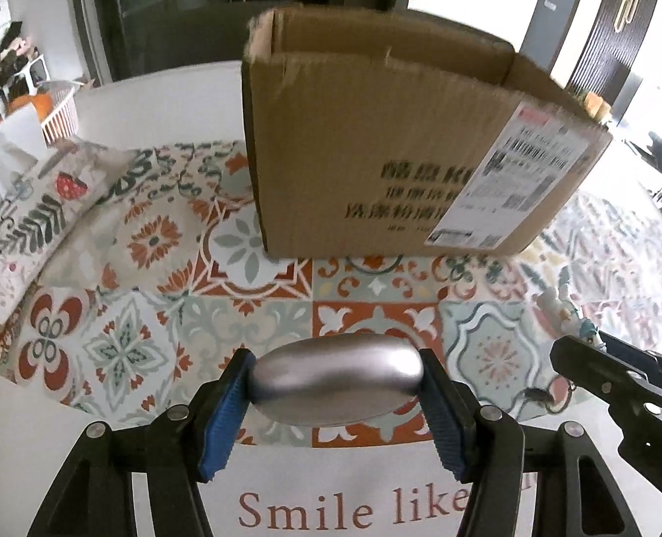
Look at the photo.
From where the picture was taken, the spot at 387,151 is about 6 inches away.
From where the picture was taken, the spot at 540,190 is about 7 inches away.
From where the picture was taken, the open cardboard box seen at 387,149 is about 6 inches away.
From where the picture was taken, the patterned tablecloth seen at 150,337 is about 7 inches away.
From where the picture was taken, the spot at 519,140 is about 5 inches away.
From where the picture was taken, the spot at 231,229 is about 10 inches away.
